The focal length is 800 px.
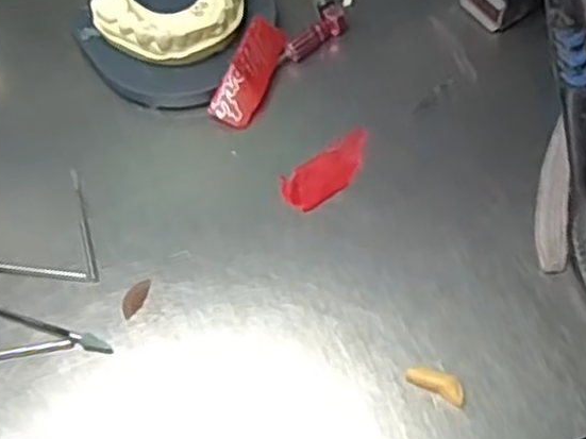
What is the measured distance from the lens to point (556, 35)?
0.896ft

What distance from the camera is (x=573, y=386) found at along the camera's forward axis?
22.7 centimetres

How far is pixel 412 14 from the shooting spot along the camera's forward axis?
30.7cm

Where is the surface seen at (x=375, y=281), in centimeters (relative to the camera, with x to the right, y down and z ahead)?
(2.6, 2.0, 24.8)

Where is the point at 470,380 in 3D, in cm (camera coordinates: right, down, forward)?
(5.1, 4.7, 22.9)

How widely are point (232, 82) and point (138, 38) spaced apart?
35mm

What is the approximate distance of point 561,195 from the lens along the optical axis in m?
0.257

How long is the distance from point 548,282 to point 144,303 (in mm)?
124

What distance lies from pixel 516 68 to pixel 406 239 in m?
0.082

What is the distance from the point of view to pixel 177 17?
0.936 ft

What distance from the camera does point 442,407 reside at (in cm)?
22.4

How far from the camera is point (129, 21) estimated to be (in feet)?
0.918

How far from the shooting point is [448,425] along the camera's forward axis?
0.221 m

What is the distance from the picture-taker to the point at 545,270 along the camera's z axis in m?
0.246

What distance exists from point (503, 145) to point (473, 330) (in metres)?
0.071

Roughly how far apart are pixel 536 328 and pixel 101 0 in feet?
0.593

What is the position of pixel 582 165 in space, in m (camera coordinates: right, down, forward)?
(0.093, -0.017, 0.259)
